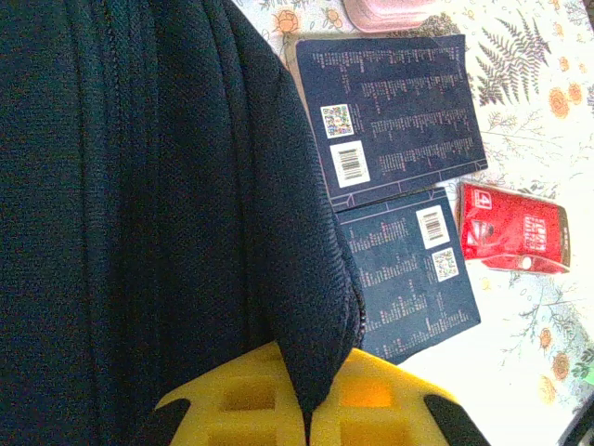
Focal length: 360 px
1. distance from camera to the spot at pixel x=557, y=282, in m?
It's 0.397 m away.
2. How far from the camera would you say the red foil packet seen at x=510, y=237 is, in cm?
Maybe 35.8 cm.
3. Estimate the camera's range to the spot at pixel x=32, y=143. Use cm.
That's 8.0 cm.
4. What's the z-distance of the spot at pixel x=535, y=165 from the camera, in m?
About 0.399 m from the camera.
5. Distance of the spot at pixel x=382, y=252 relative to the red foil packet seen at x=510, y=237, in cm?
It comes to 16.0 cm.
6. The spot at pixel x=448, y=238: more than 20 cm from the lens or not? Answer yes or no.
Yes.
